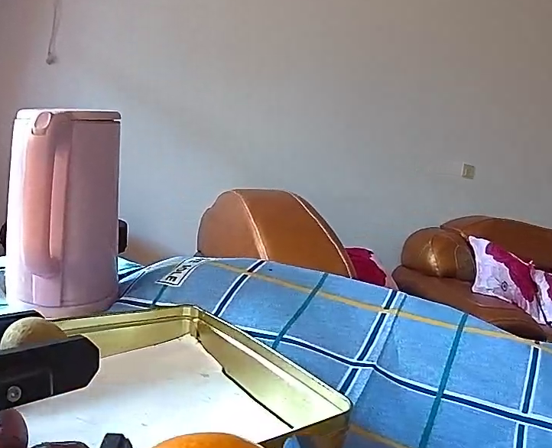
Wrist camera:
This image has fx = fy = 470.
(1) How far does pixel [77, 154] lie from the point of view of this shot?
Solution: Roughly 17.6 inches from the viewpoint.
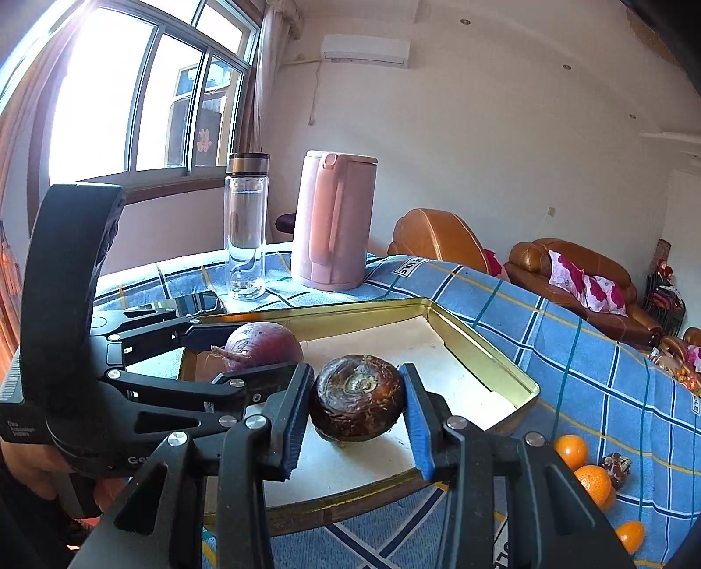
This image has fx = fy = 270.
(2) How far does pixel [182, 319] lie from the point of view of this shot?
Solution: Roughly 6.2 inches from the viewpoint.
